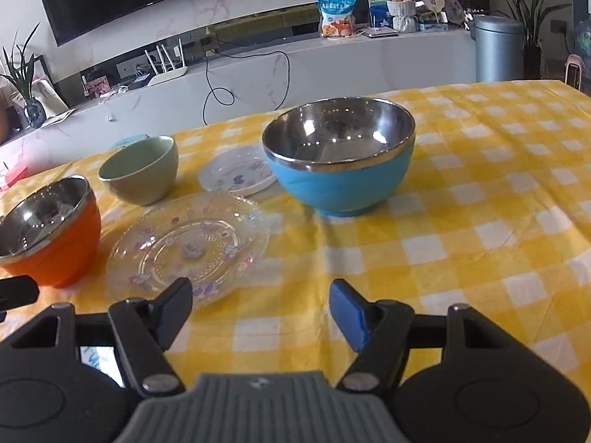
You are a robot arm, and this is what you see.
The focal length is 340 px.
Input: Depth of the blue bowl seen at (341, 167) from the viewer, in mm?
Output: Maybe 222 millimetres.
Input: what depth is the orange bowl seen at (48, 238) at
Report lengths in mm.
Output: 238 millimetres.
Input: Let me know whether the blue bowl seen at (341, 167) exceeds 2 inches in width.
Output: Yes
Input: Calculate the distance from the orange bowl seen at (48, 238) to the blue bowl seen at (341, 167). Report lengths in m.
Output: Just about 0.232 metres.
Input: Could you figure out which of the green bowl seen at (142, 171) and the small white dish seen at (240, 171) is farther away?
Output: The small white dish, I'd say.
